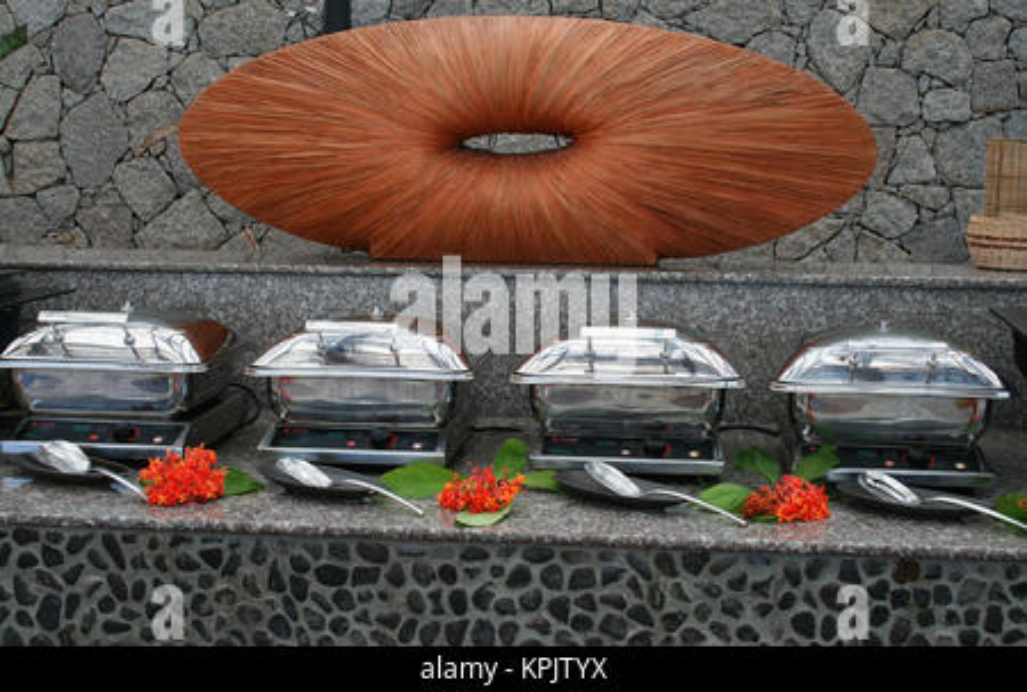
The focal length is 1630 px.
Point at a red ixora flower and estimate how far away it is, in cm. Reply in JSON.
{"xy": [183, 478], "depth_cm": 283.2}
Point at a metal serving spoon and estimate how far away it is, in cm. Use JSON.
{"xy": [635, 492], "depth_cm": 281.4}
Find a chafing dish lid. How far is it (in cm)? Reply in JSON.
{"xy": [631, 359], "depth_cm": 293.1}
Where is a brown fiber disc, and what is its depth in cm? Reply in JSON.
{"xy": [551, 78], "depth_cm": 326.5}
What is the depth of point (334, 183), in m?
3.45
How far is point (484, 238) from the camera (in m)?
3.55
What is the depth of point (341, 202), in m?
3.49
